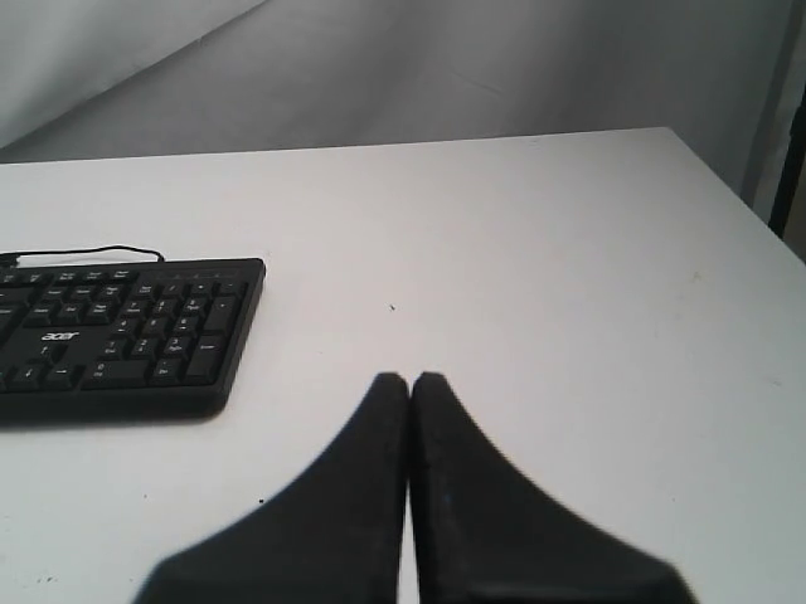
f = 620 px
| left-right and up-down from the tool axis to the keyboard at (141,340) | Left by 15.9 cm, then down by 9.7 cm |
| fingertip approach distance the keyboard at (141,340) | 24.8 cm |
